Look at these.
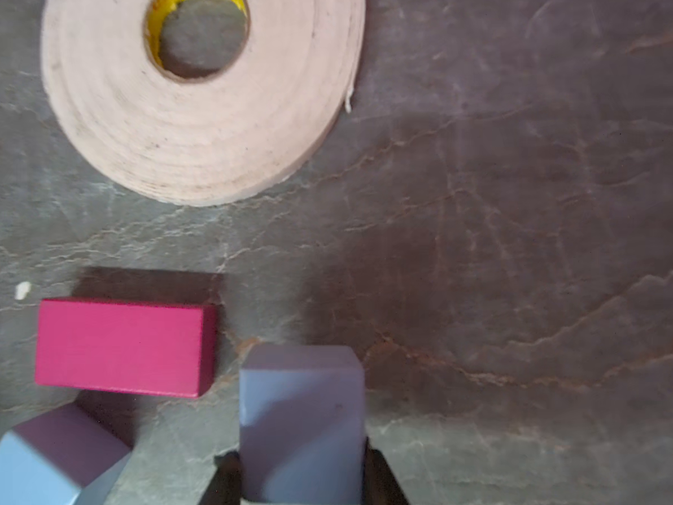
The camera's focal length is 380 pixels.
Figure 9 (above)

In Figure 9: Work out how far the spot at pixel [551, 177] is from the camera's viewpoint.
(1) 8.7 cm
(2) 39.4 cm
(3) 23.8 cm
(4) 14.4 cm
4
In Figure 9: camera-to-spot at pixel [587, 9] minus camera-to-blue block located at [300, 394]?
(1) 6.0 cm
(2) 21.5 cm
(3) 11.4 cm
1
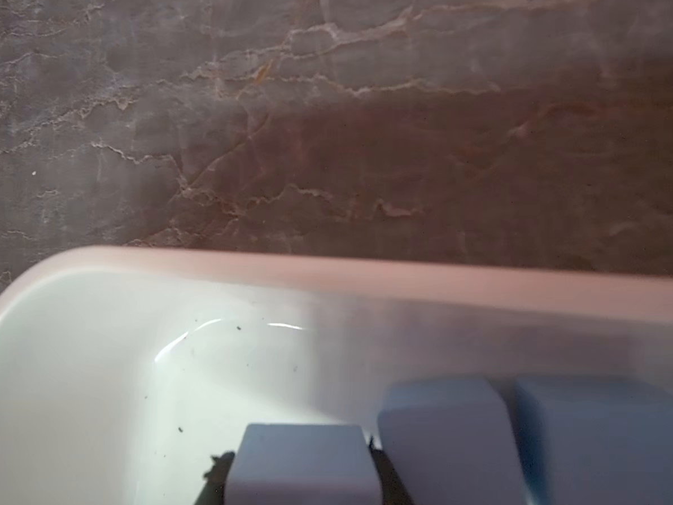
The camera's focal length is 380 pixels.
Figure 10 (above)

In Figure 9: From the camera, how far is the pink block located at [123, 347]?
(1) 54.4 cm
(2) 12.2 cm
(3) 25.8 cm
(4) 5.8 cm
2
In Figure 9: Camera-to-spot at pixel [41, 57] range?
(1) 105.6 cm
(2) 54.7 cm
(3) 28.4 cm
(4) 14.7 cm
4
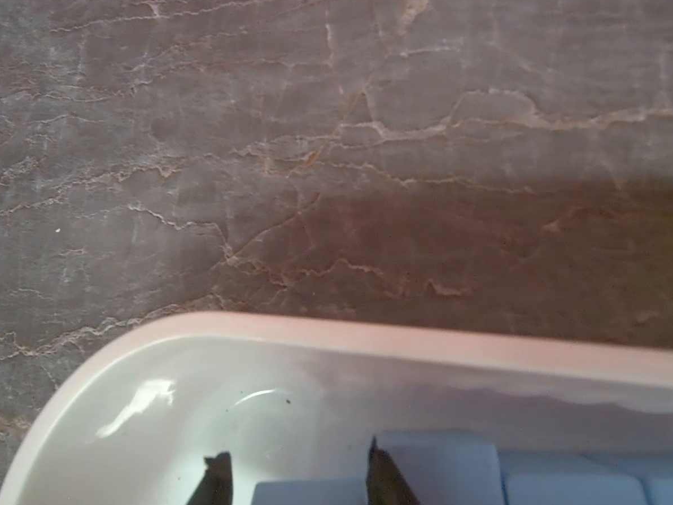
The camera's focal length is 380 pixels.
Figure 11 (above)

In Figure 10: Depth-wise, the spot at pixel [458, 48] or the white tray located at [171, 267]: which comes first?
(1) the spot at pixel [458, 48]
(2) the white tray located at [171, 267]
2
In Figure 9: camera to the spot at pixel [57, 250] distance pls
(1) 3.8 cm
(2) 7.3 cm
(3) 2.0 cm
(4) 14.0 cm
4
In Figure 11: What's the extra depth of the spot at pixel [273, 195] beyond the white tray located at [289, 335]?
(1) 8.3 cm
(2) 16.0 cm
1
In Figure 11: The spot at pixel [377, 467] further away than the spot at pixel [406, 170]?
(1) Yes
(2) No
2
